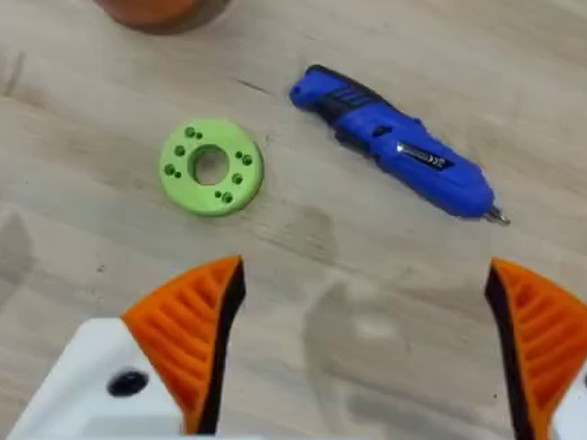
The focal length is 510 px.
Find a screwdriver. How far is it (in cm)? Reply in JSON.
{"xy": [392, 141], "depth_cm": 43.2}
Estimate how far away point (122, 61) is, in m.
0.477
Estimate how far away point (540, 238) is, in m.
0.466
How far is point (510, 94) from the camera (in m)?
0.480
